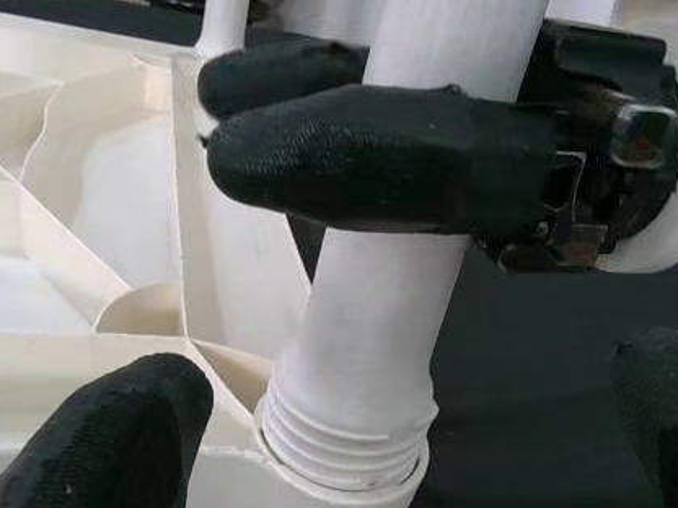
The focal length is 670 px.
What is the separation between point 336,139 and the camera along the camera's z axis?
12.0cm

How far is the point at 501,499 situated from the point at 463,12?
20.4 centimetres

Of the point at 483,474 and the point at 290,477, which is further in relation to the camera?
the point at 483,474

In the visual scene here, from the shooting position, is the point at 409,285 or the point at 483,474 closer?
the point at 409,285

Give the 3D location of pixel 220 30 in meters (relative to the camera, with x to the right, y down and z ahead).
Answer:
(-0.096, -0.184, 0.572)

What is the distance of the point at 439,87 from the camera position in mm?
142

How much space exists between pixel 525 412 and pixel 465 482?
0.214 ft

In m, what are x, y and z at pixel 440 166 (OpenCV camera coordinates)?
(0.019, -0.016, 0.127)

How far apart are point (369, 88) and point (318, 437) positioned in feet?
0.350

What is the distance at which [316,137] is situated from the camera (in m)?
0.120

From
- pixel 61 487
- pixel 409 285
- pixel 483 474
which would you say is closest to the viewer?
pixel 61 487

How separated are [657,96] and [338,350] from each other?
0.101 m

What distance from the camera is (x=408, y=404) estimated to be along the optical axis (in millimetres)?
196

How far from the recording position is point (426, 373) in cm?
19.9

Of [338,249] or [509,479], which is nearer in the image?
[338,249]

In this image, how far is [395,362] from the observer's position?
186mm

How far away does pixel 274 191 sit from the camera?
0.122 meters

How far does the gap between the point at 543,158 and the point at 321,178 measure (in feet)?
0.154

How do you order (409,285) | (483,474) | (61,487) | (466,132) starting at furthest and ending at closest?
(483,474), (409,285), (466,132), (61,487)

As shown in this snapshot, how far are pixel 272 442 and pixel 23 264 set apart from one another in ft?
0.535

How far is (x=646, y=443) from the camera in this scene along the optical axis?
8.6cm

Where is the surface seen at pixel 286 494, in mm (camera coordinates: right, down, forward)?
(-16, 74, 202)

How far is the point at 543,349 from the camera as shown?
1.239 feet
